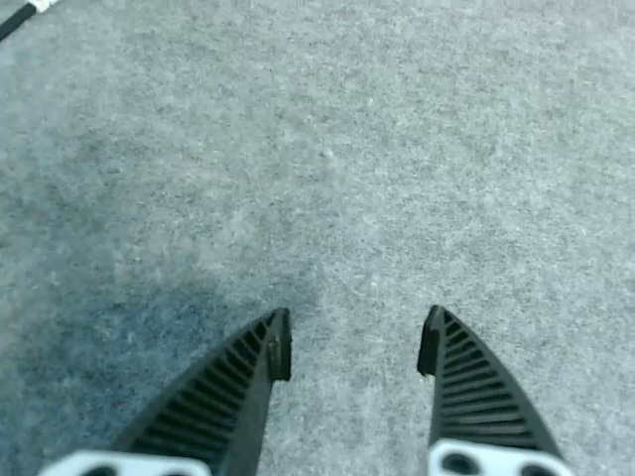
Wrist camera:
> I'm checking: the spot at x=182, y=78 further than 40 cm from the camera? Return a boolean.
False
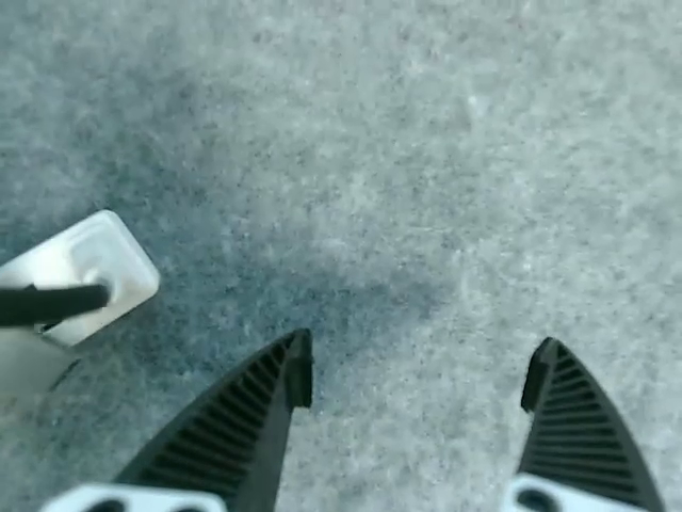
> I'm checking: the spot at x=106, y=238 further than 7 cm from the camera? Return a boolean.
True
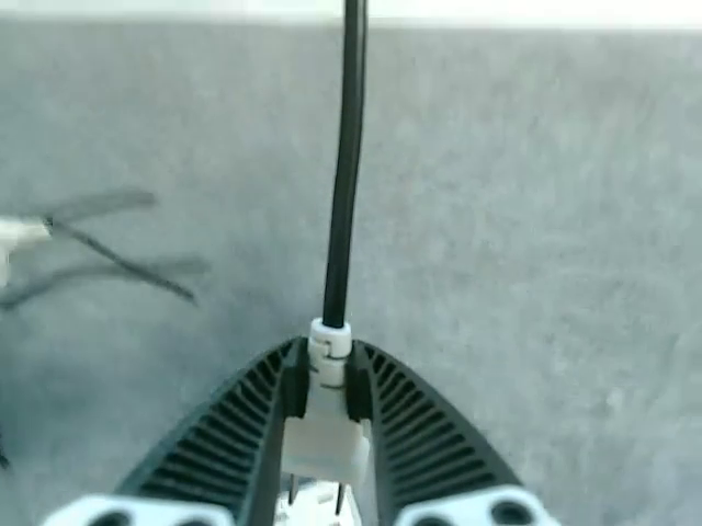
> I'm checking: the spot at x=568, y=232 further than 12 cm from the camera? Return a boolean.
True
